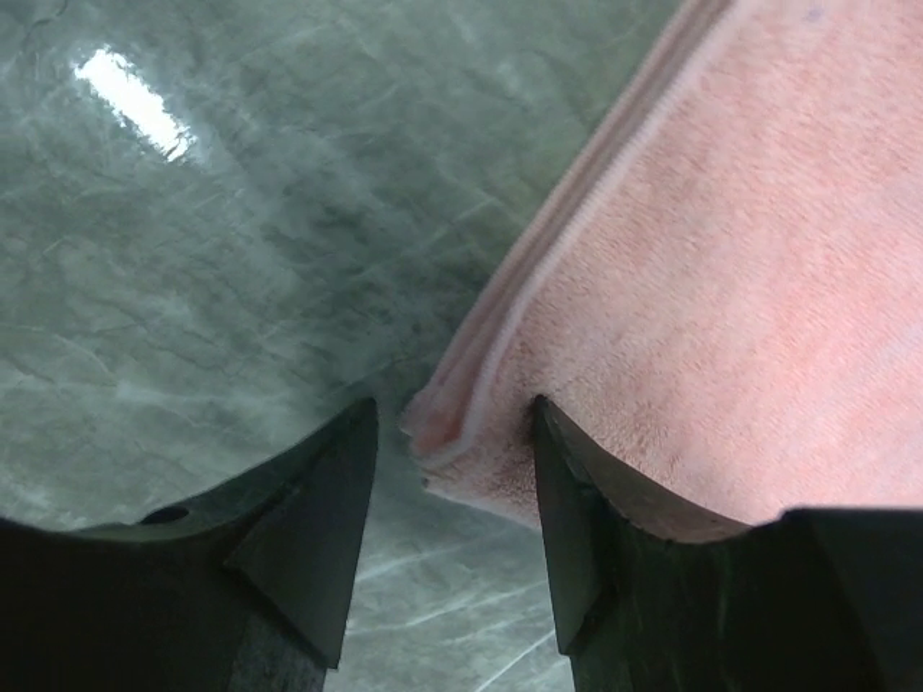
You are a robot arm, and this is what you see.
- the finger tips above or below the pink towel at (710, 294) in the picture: Below.
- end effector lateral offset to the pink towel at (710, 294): Right: 7.0 centimetres.
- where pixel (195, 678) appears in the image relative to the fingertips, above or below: Below.
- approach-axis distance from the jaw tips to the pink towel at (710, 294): 2.9 centimetres.
